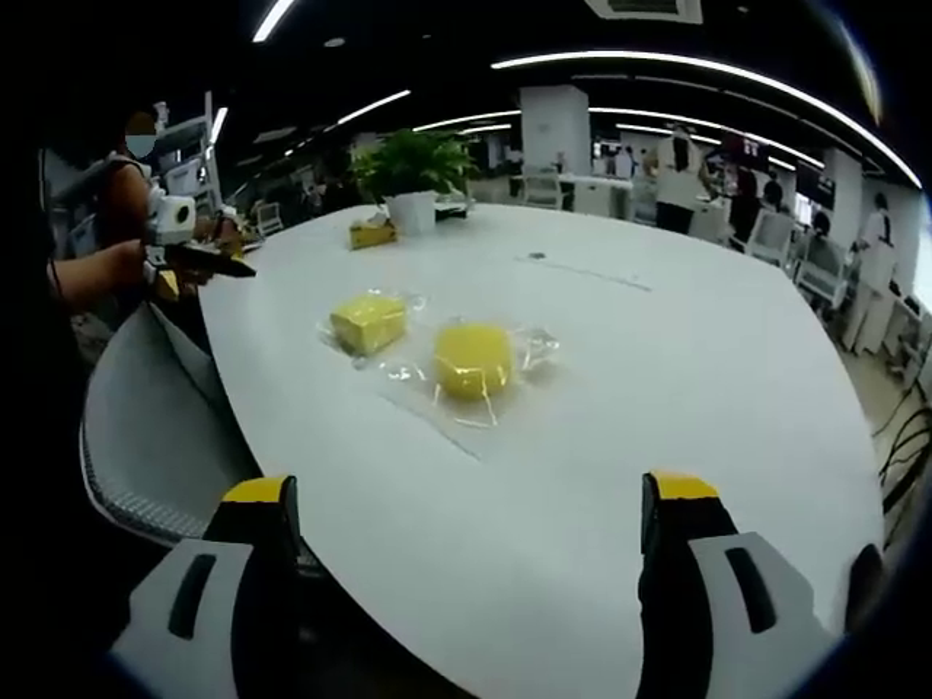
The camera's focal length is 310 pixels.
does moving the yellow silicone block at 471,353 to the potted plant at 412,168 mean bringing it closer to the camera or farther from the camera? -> farther
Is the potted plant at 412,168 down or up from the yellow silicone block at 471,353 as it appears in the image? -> up
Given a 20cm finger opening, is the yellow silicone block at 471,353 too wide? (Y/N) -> N
